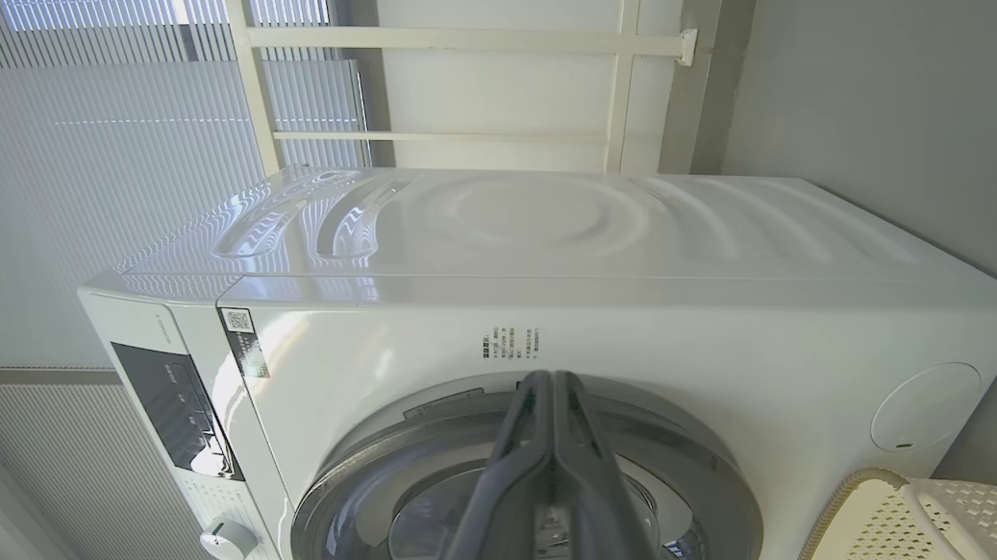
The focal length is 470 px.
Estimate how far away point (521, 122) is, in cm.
102.5
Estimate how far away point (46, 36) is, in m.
0.872
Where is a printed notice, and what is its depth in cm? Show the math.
Location: (510, 343)
Edge pixels: (482, 343), (540, 343)
Size in the image = 540 - 482 = 58 px
Actual size ≈ 4.5 cm
Depth = focal length * actual size / size in the image = 470 * 4.5 / 58 = 36.5 cm
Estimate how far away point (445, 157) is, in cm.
103.9
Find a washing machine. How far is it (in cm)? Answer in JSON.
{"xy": [327, 328], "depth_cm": 34.6}
